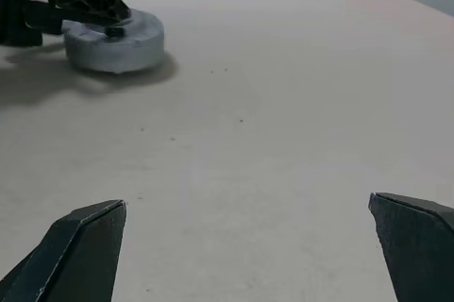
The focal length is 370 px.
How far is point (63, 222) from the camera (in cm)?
7.5
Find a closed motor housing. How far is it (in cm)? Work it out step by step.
Location: (113, 41)
Opposite edges: (66, 53), (163, 34)
Size in pixels = √((163 − 66)² + (53 − 34)²) = 99 px
Actual size ≈ 8.3 cm
Distance from the camera = focal length × actual size / size in pixels = 370 × 8.3 / 99 = 31.0 cm
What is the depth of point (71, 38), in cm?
30.0
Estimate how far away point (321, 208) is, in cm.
22.7
